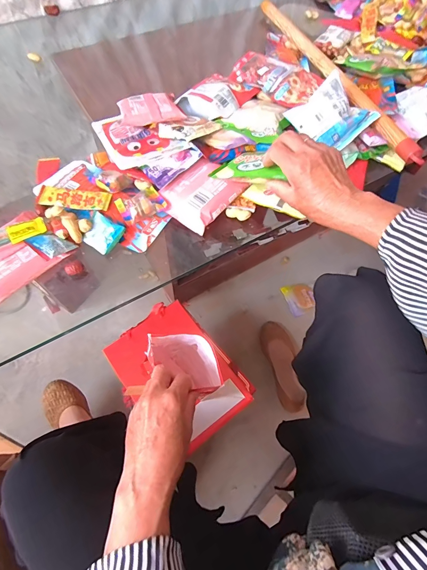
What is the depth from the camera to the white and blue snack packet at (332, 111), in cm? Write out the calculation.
Edge pixels: (287, 121), (339, 74)
True size parallel to the image plane ≈ 11.6 cm
Apparent size = √((339 - 287)² + (121 - 74)²) = 70 px
Focal length ≈ 310 px
Depth = focal length × true size / apparent size = 310 × 11.6 / 70 = 51.4 cm
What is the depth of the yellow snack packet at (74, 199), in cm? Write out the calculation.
Edge pixels: (38, 195), (110, 202)
True size parallel to the image plane ≈ 10.8 cm
Apparent size = √((110 - 38)² + (202 - 195)²) = 72 px
Depth = focal length × true size / apparent size = 310 × 10.8 / 72 = 46.5 cm
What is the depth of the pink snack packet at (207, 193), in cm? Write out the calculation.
Edge pixels: (217, 165), (171, 216)
True size parallel to the image plane ≈ 10.5 cm
Apparent size = √((217 - 171)² + (216 - 165)²) = 69 px
Depth = focal length × true size / apparent size = 310 × 10.5 / 69 = 47.2 cm
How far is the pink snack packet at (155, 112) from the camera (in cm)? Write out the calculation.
Edge pixels: (117, 103), (186, 118)
True size parallel to the image plane ≈ 12.4 cm
Apparent size = √((186 - 117)² + (118 - 103)²) = 71 px
Depth = focal length × true size / apparent size = 310 × 12.4 / 71 = 54.1 cm
